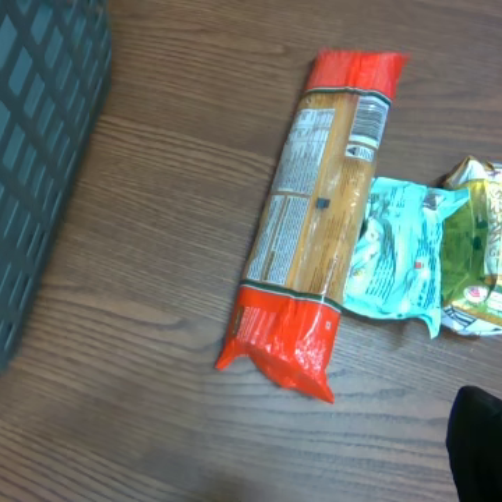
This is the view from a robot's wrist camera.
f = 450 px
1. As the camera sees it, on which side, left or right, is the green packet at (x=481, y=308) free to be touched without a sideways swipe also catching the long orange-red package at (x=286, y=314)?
right
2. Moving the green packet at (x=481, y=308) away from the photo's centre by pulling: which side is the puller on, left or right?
right
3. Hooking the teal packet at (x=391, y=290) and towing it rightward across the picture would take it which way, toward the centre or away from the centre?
away from the centre
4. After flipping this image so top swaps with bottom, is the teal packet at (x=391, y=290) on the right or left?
right
